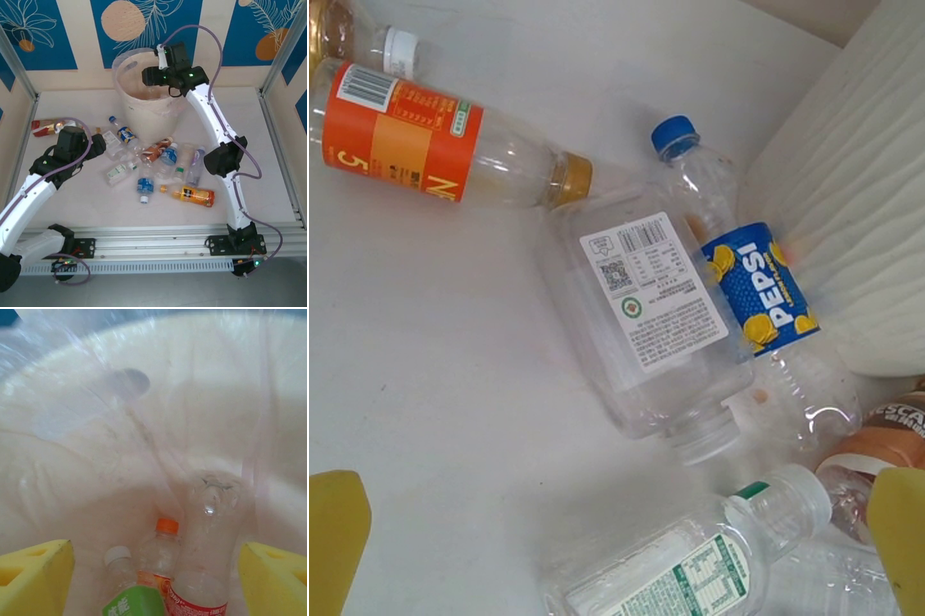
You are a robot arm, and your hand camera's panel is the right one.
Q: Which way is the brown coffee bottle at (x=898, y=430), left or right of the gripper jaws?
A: right
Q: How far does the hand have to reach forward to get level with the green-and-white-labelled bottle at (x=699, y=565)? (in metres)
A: 0.091 m
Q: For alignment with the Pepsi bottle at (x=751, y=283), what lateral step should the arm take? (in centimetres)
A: 8.2 cm to the right
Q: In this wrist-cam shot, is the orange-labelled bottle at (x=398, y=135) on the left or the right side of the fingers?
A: left
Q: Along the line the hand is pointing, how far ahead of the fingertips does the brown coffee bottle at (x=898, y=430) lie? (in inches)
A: 6.8 in
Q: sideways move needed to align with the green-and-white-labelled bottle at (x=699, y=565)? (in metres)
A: 0.040 m to the right
